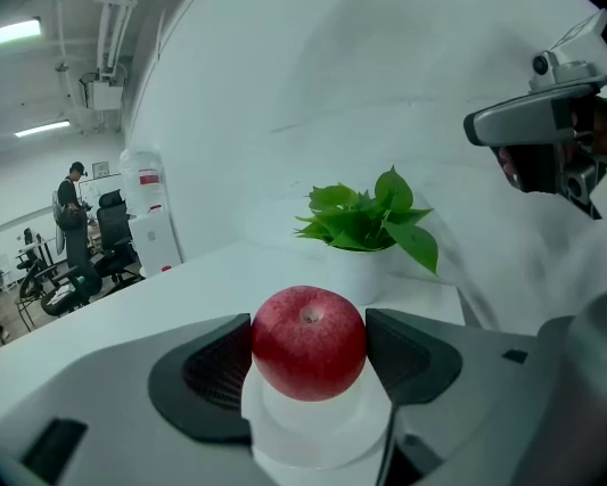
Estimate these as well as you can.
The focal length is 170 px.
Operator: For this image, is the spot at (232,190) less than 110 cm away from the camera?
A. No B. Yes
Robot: B
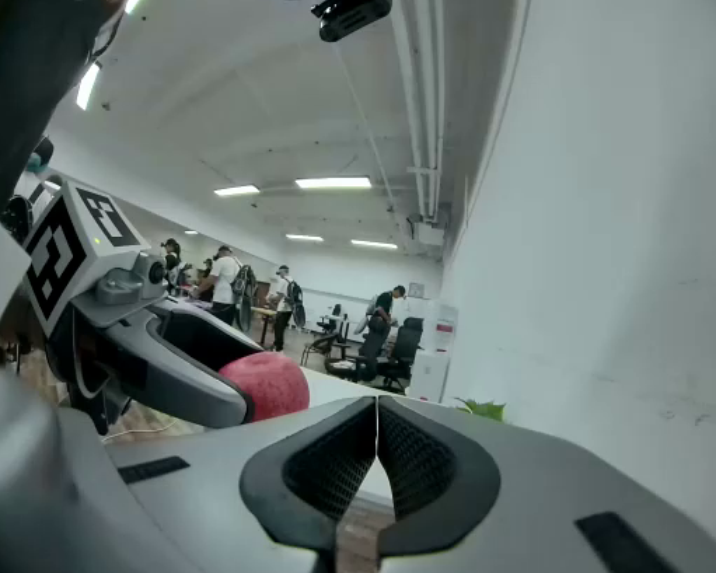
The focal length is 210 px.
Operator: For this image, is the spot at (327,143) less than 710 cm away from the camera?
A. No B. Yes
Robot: B
